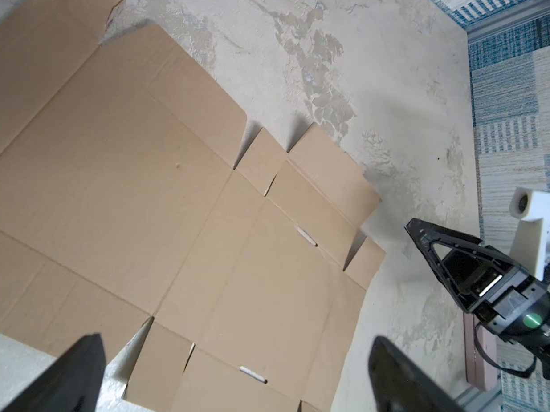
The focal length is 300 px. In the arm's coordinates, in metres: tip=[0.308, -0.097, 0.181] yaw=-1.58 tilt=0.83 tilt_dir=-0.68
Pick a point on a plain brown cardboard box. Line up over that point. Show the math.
Plain brown cardboard box: at (77, 143)
Going straight down, the gripper lands at: (119, 283)
Offset right in the image ≈ -0.035 m
Offset up in the image ≈ 0.097 m
Image right, in the arm's axes = (cos(yaw), sin(yaw)) = (cos(-1.58), sin(-1.58)) = (-0.009, -1.000)
Image up, in the arm's axes = (-sin(yaw), cos(yaw)) = (1.000, -0.009)
Move = offset right * image right + offset up * image up = -0.035 * (-0.009, -1.000) + 0.097 * (1.000, -0.009) = (0.097, 0.034) m
Goal = tip + move = (0.308, -0.097) + (0.097, 0.034) = (0.405, -0.063) m
Length of the move = sqrt(0.097^2 + 0.034^2) = 0.103 m
Lined up to begin with (within 0.02 m)? 0.103 >= 0.02, so no
